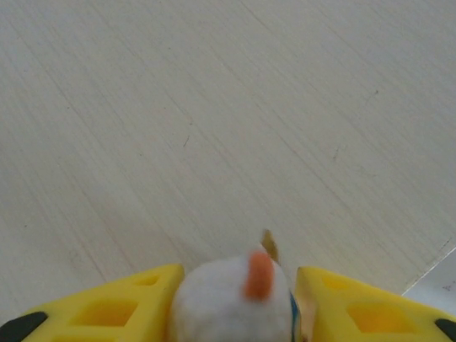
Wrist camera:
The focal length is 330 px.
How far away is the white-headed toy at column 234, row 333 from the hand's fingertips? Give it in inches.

It's 1.0 in.

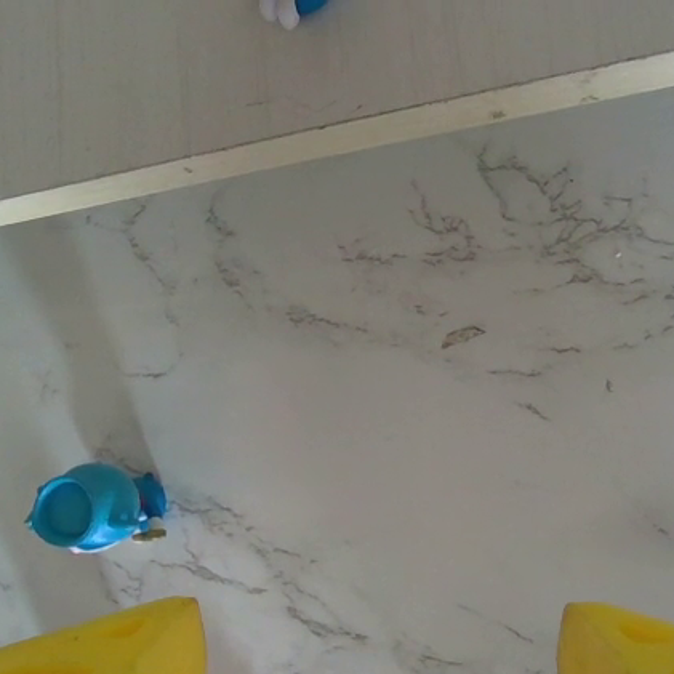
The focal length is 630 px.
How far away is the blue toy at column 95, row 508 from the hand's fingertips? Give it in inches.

It's 5.2 in.

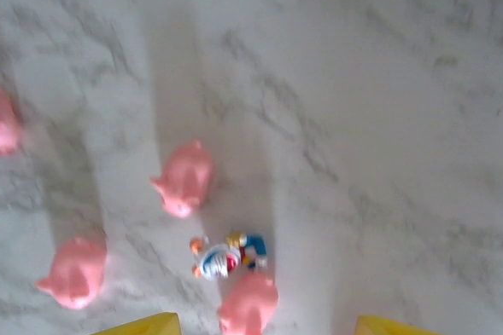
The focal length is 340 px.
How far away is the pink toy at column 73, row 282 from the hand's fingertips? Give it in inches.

It's 6.7 in.

